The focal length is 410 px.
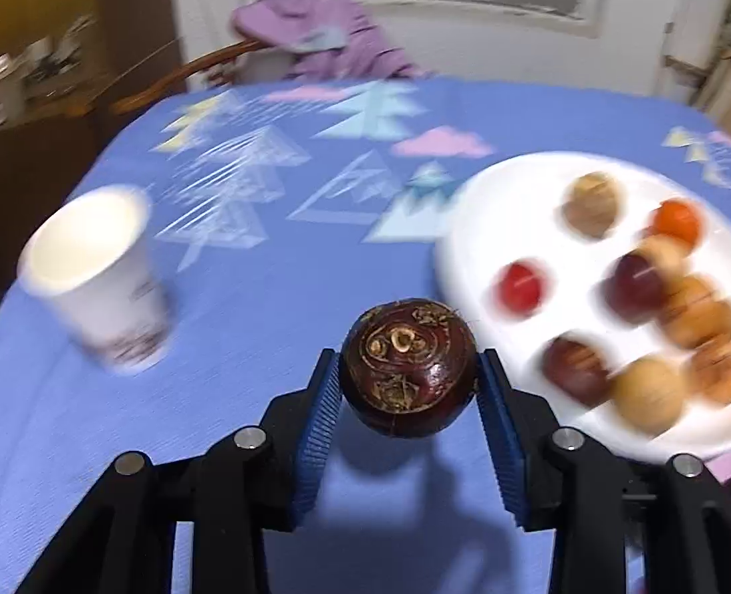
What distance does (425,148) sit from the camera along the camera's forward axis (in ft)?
1.152

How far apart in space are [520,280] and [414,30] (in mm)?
1187

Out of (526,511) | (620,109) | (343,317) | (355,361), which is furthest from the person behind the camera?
(620,109)

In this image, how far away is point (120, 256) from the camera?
157mm

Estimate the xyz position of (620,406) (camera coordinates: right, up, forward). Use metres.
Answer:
(0.118, -0.055, 0.163)

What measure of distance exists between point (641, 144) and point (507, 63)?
950mm

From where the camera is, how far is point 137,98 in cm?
71.0

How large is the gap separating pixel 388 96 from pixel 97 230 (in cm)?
34.5

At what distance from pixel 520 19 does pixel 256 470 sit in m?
1.390

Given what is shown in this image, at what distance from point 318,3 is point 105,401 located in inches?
38.51

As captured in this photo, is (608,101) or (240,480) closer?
(240,480)

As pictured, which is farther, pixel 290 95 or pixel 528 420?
pixel 290 95

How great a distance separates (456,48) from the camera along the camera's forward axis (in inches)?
43.23

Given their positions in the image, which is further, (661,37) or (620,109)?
(661,37)

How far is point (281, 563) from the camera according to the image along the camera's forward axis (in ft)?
0.488

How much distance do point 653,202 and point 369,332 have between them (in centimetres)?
29.8

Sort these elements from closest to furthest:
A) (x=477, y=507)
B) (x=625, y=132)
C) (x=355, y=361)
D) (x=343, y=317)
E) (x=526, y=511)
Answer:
(x=526, y=511) < (x=355, y=361) < (x=477, y=507) < (x=343, y=317) < (x=625, y=132)

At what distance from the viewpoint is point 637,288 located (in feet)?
0.633

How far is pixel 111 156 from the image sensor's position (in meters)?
0.368

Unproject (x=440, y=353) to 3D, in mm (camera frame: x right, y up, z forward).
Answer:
(20, -15, 108)

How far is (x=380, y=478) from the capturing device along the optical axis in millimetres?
175

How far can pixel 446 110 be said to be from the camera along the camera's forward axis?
396 mm

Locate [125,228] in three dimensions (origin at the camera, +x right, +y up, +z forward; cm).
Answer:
(-12.1, 3.1, 17.9)
